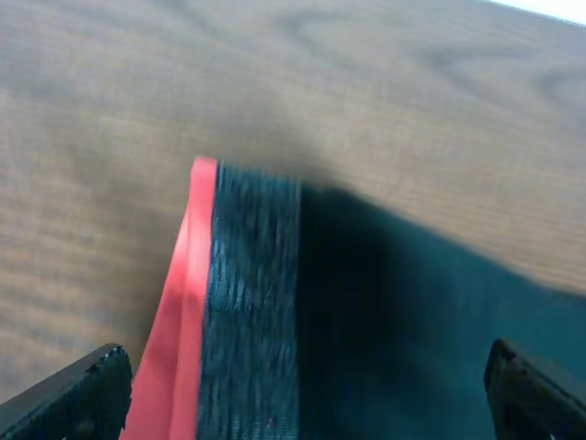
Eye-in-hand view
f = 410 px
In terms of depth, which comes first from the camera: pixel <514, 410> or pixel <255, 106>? pixel <514, 410>
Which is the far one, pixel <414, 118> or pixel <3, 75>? pixel <414, 118>
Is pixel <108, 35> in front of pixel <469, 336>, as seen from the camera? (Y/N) N
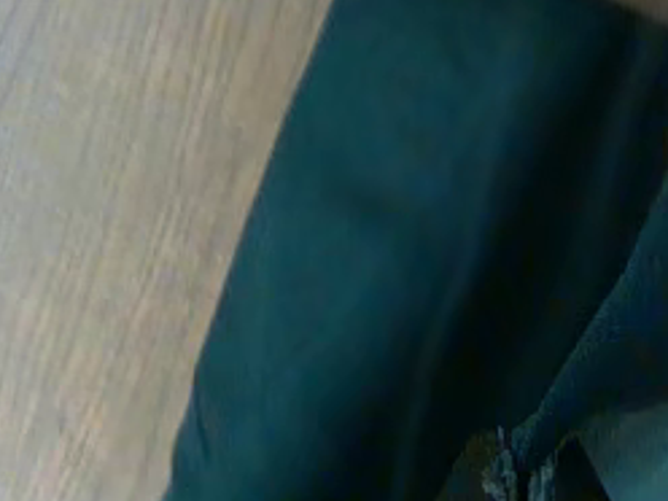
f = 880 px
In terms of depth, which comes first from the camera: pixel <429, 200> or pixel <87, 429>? pixel <429, 200>
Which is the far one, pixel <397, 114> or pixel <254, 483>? pixel <254, 483>
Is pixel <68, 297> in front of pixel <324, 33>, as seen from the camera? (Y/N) N
